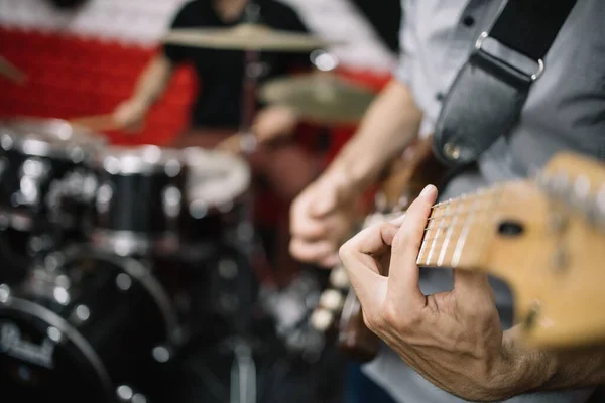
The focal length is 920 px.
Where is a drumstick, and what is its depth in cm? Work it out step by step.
Location: (101, 123)
Edges: (70, 120), (142, 128)
Size in the image = √((142 - 70)² + (128 - 120)²) = 72 px
Actual size ≈ 21.6 cm
Distance from the camera = focal length × actual size / size in the image = 920 × 21.6 / 72 = 276.0 cm
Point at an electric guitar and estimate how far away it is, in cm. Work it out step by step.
Location: (385, 207)
Edges: (339, 346), (424, 140)
Size in the image = √((424 - 339)² + (346 - 140)²) = 223 px
Actual size ≈ 32.1 cm
Distance from the camera = focal length × actual size / size in the image = 920 × 32.1 / 223 = 132.4 cm
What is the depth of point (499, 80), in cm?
112.4
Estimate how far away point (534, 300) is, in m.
0.878
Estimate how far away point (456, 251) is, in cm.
93.8
